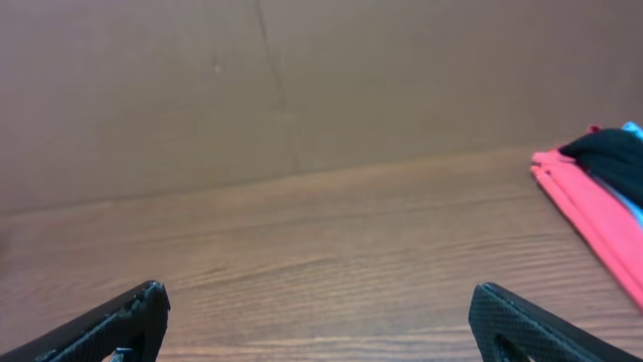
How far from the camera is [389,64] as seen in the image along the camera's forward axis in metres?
0.557

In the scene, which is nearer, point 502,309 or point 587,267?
point 502,309

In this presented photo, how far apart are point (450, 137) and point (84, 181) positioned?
30.58 inches

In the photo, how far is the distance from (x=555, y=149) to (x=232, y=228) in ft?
1.904

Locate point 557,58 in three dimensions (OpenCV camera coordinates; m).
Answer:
(0.397, -0.201, 0.537)

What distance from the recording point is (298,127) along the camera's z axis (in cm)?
62.2

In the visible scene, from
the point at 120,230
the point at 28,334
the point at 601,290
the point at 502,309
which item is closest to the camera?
the point at 502,309

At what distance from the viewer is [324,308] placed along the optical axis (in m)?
0.374

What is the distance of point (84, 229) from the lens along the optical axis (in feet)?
2.108

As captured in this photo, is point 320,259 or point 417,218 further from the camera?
point 417,218

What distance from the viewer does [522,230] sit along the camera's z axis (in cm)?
41.8

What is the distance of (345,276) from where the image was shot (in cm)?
41.1

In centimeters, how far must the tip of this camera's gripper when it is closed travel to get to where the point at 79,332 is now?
5.6

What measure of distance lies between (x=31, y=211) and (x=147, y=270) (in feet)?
1.644

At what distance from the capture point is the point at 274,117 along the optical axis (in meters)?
0.614

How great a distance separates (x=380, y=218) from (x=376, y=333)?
0.193 m

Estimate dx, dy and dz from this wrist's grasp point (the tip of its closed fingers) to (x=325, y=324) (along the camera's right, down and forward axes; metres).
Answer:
(0.007, 0.123, 0.260)

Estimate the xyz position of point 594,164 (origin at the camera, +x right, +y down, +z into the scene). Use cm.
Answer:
(38.3, -2.1, 44.8)

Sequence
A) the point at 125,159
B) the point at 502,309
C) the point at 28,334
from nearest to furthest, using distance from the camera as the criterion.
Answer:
the point at 502,309 → the point at 28,334 → the point at 125,159

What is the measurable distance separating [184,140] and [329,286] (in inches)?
16.87

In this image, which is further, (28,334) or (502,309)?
(28,334)

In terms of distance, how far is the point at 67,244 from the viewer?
1.983ft

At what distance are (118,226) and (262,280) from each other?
0.375 meters

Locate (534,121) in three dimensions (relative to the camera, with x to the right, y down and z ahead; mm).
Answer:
(395, -107, 589)

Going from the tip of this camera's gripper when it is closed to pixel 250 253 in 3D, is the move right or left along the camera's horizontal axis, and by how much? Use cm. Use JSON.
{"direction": "left", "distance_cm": 10.0}

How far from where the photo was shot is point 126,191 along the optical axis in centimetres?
72.0

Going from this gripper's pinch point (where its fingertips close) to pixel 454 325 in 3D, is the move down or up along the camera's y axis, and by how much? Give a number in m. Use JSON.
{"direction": "down", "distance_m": 0.112}
